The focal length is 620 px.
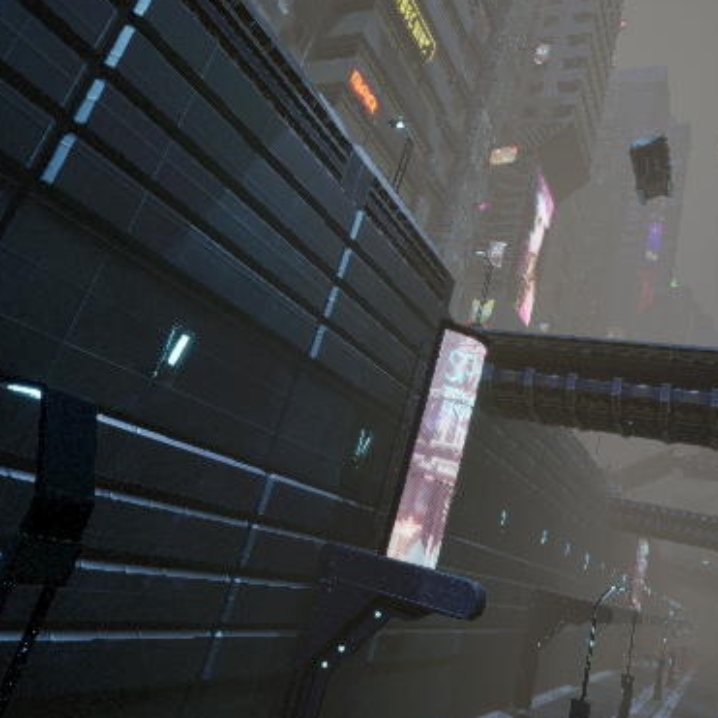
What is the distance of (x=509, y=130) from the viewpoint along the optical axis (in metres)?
57.5

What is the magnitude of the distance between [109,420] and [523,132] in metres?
55.9

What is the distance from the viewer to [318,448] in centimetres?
1384

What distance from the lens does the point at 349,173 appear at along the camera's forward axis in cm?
1406

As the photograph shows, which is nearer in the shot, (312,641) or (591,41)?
(312,641)

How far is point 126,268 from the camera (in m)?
9.55

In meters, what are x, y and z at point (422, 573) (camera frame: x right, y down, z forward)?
(1.40, 4.35, 12.81)

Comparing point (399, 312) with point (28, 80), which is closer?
point (28, 80)

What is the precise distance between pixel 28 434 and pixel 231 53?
7.12m

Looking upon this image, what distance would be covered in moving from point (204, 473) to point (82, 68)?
20.5 feet

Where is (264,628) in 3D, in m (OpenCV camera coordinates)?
(-1.75, 5.29, 13.00)

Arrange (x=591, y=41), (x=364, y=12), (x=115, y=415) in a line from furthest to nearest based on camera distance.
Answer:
(x=591, y=41) → (x=364, y=12) → (x=115, y=415)

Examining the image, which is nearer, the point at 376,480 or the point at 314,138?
the point at 314,138

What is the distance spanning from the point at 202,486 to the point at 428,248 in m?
9.71

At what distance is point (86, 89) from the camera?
8687 mm

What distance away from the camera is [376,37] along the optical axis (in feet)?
98.9

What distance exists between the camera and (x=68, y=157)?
332 inches

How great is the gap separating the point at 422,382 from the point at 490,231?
1600 inches

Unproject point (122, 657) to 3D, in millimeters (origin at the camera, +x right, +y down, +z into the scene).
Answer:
(-3374, 4375, 10051)

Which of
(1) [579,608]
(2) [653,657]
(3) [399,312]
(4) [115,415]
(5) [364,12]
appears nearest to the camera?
(4) [115,415]

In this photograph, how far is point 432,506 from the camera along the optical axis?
18.2 m

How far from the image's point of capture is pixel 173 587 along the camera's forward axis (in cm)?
1068

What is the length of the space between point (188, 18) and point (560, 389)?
13.7 metres
